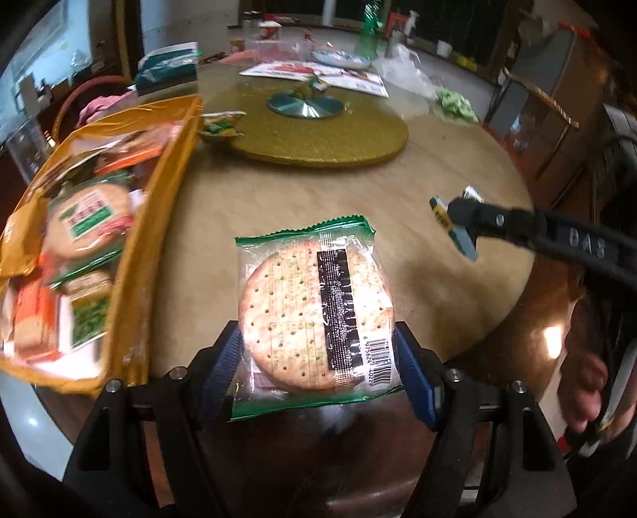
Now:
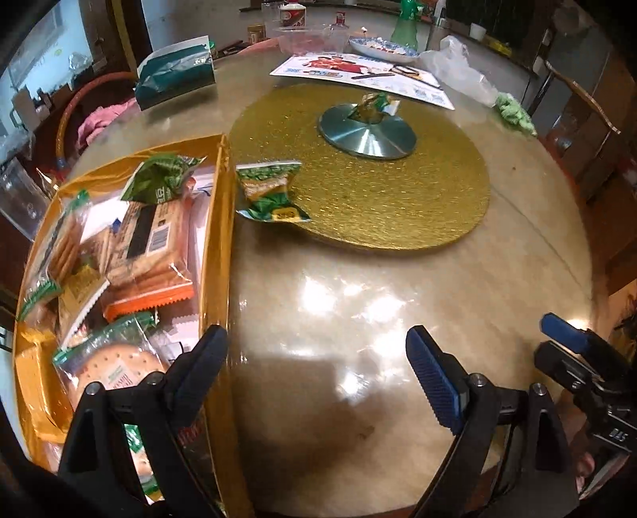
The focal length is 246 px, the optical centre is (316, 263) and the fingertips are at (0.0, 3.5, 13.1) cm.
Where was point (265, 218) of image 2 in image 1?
[214, 136]
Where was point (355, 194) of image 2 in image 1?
[282, 133]
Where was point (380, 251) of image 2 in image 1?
[296, 164]
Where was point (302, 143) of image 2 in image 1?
[252, 110]
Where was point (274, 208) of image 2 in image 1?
[220, 130]
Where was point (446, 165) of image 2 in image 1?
[364, 123]
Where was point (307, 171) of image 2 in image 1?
[251, 123]
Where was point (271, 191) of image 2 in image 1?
[220, 120]
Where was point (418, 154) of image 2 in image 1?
[342, 117]
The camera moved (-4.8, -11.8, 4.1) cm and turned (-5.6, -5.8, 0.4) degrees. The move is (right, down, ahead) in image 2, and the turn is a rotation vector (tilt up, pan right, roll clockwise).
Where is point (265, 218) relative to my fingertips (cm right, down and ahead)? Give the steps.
In image 1: (214, 136)
Lens distortion: too large to triangulate
Depth by eye ≈ 16.5 cm
Right of the camera = (x - centre x) · depth / focal length = (265 - 316) · 16.5 / 246 = -3.4 cm
Down from the camera = (y - centre y) · depth / focal length = (218 - 263) · 16.5 / 246 = -3.0 cm
From the fingertips = (right, down, depth) - fingertips = (-3.4, -3.0, 16.5) - (0.0, 3.5, 13.1) = (-3.4, -6.5, 3.4) cm
If I closed now, would that point be between the fingertips? no
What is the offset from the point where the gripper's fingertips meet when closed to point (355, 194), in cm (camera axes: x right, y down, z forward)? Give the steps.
In image 1: (282, 133)
Lens distortion: too large to triangulate
Depth by eye ≈ 20.9 cm
Right of the camera ≈ 3.5 cm
Down from the camera ≈ -6.1 cm
From the fingertips = (right, down, depth) - fingertips = (3.5, -6.1, 20.9) - (0.0, 3.5, 13.1) = (3.5, -9.6, 7.8) cm
If I closed now, would that point be between the fingertips? no
